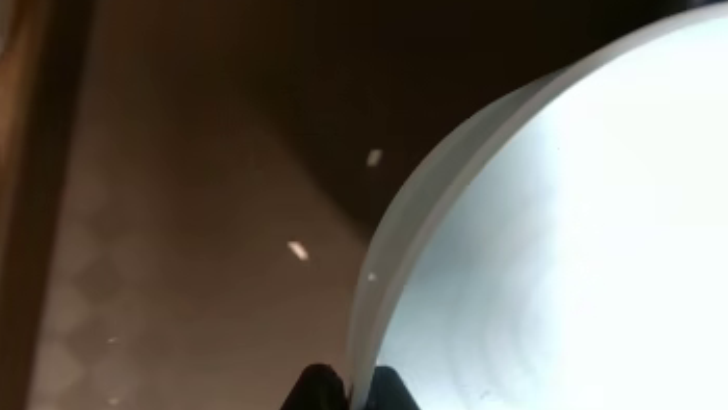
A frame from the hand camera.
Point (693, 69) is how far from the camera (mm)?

109

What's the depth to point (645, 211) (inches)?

5.0

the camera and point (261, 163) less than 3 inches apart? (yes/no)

No

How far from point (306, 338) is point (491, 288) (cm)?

9.5

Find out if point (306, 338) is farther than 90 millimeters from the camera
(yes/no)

Yes

